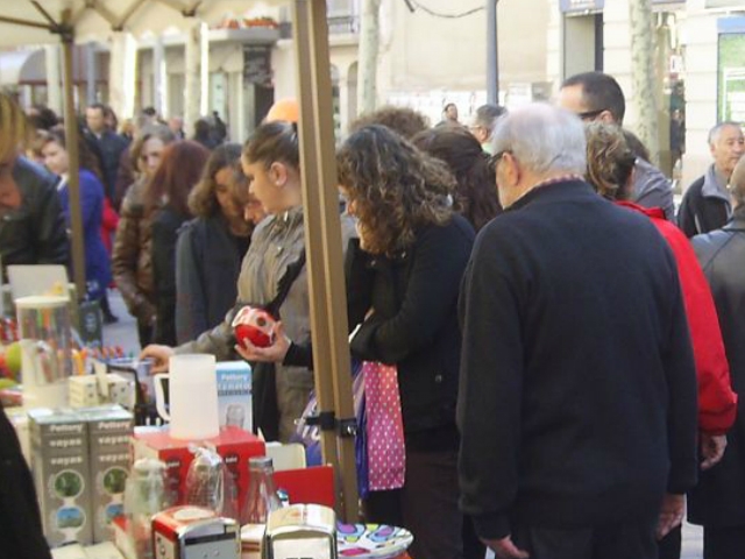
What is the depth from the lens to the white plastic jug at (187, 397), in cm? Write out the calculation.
Opposite edges: (187, 354), (187, 440)
Actual size across the view: about 20.3 cm
Apparent size = 440 - 354 = 86 px
Focal length: about 2410 px
Depth = focal length * actual size / apparent size = 2410 * 20.3 / 86 = 568.9 cm
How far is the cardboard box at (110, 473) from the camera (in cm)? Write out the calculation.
Opposite edges: (110, 405), (110, 540)
Actual size across the view: about 31.4 cm
Apparent size = 540 - 405 = 135 px
Depth = focal length * actual size / apparent size = 2410 * 31.4 / 135 = 560.5 cm
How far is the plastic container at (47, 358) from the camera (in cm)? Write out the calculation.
Opposite edges: (42, 295), (49, 407)
Actual size across the view: about 32.7 cm
Apparent size = sqrt((49 - 42)^2 + (407 - 295)^2) = 112 px
Depth = focal length * actual size / apparent size = 2410 * 32.7 / 112 = 703.6 cm
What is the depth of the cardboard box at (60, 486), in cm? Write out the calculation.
Opposite edges: (57, 409), (64, 545)
Actual size across the view: about 31.2 cm
Apparent size = sqrt((64 - 57)^2 + (545 - 409)^2) = 136 px
Depth = focal length * actual size / apparent size = 2410 * 31.2 / 136 = 552.9 cm
